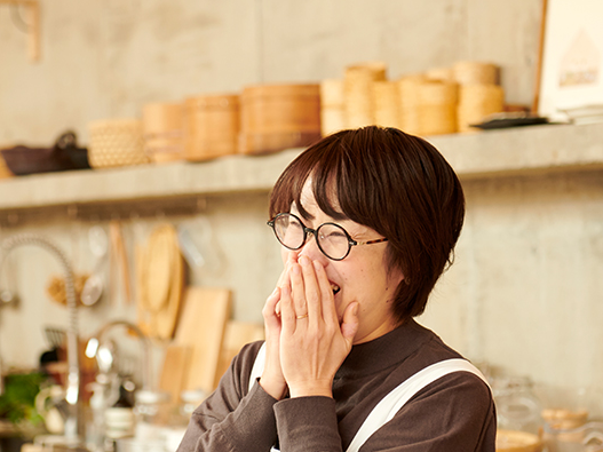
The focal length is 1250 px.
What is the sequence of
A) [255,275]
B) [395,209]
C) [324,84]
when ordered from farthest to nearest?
[255,275] > [324,84] > [395,209]

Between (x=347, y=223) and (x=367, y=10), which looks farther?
(x=367, y=10)

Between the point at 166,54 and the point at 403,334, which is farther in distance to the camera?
the point at 166,54

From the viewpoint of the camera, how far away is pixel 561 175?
11.3 ft

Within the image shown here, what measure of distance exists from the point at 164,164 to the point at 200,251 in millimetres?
593

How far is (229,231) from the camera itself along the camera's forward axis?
4.47 m

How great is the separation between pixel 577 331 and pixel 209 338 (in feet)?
4.87

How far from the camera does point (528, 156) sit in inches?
117

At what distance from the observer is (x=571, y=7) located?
3.36 m

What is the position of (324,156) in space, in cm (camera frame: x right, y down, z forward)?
(3, -9, 156)

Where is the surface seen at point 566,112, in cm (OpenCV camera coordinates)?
(60, -26, 287)

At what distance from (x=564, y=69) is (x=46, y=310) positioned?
2731 millimetres

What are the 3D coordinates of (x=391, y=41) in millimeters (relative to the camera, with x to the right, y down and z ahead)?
(278, -568, 3876)

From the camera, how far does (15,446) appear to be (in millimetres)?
4414

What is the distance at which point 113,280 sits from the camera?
495cm

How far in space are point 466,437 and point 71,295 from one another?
319 centimetres

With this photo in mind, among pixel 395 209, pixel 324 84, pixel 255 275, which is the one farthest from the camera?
pixel 255 275

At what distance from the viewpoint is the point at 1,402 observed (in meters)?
4.90

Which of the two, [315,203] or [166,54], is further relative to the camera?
[166,54]

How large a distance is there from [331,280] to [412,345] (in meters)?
0.13

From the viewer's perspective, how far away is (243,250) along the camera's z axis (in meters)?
4.41

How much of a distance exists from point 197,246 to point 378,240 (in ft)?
10.0

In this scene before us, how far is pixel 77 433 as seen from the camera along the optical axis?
4.21 meters
